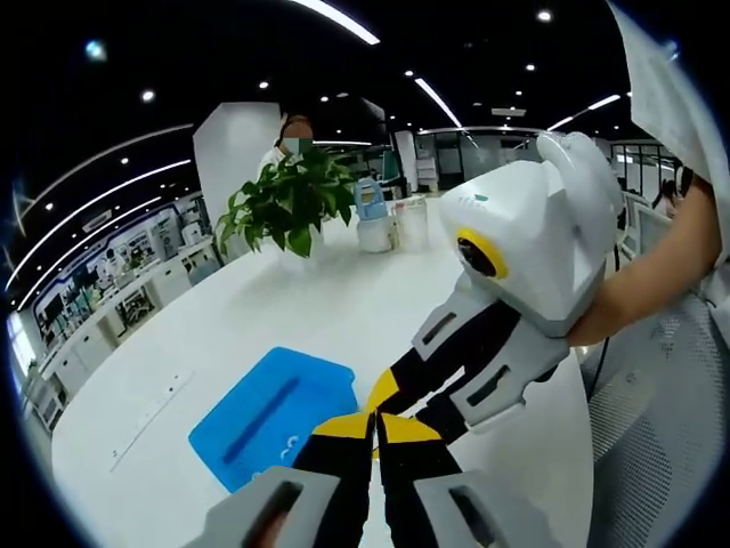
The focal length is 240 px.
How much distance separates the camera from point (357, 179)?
0.589 metres

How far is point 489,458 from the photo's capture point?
0.166 meters

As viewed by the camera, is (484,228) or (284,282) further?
(284,282)

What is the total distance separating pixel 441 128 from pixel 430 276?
5.677 meters

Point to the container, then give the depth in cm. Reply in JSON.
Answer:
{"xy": [267, 417], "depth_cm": 24.4}

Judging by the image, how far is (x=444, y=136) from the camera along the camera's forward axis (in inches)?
177.59

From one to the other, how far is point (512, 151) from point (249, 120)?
5.205 m

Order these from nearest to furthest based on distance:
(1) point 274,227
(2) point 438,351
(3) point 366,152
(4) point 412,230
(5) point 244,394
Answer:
(2) point 438,351, (5) point 244,394, (1) point 274,227, (4) point 412,230, (3) point 366,152

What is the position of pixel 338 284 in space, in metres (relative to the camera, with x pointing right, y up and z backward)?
(-0.084, 0.016, -0.537)

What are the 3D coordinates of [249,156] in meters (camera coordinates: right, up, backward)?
(-1.610, 1.721, -2.404)

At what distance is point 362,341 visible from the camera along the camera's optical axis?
14.01 inches

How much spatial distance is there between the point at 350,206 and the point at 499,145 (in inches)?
218.41

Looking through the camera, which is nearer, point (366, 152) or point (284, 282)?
point (284, 282)

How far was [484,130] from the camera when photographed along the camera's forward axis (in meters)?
4.155

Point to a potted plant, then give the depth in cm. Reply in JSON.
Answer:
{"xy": [284, 200], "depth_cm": 45.0}

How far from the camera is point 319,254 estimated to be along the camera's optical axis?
2.463ft

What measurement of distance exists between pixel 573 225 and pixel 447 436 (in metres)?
0.121

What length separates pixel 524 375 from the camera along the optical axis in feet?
0.312

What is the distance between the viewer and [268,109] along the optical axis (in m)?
2.408
